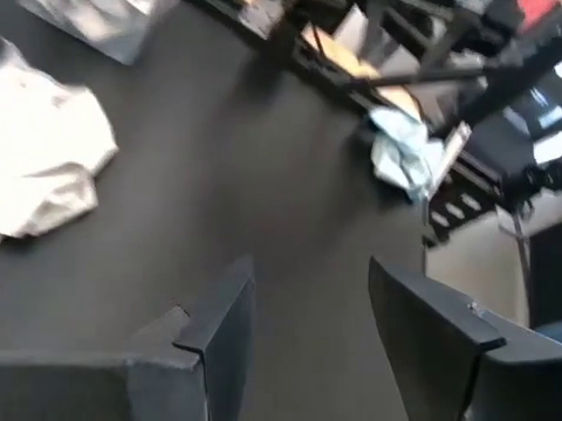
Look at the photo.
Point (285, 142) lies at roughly 60 cm from the camera.
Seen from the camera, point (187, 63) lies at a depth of 57 cm.
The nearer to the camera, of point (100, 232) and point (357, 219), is point (100, 232).
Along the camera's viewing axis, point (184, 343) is 6 cm out.
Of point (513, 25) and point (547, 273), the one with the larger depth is point (547, 273).
